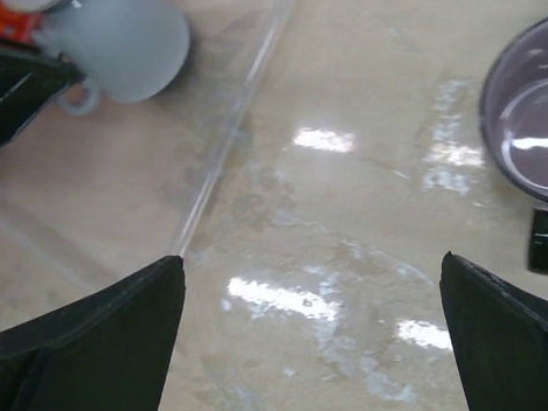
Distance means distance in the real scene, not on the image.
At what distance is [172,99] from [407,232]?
0.221m

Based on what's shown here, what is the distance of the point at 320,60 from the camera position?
13.14 inches

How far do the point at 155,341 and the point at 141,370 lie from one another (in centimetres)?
1.1

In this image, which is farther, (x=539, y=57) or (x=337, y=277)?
(x=337, y=277)

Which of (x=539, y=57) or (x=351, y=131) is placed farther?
(x=351, y=131)

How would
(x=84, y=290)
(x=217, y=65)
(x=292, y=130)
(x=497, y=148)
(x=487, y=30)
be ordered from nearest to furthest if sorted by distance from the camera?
1. (x=497, y=148)
2. (x=487, y=30)
3. (x=292, y=130)
4. (x=217, y=65)
5. (x=84, y=290)

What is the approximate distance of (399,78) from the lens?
30.9 cm

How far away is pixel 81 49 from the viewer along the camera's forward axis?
12.29 inches

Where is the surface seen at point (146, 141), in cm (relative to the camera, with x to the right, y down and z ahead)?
(-10.7, -5.4, 40.0)

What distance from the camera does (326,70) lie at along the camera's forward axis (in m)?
0.331

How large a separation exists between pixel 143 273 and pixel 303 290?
22.1 cm

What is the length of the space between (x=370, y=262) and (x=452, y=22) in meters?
0.169

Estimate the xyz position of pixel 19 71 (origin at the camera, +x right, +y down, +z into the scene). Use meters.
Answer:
(-0.154, -0.081, 0.293)

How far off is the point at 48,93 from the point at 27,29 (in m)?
0.172

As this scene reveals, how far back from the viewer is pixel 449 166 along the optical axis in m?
0.293

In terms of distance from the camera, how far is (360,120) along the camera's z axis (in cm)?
32.0

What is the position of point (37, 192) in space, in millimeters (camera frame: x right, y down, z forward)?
(-222, -13, 454)

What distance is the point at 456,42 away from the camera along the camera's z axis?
292mm

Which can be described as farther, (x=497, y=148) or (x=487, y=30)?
(x=487, y=30)

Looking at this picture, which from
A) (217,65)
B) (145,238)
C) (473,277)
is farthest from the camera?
(145,238)

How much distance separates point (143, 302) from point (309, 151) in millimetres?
236

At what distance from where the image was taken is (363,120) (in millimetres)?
319

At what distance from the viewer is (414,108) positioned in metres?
0.304
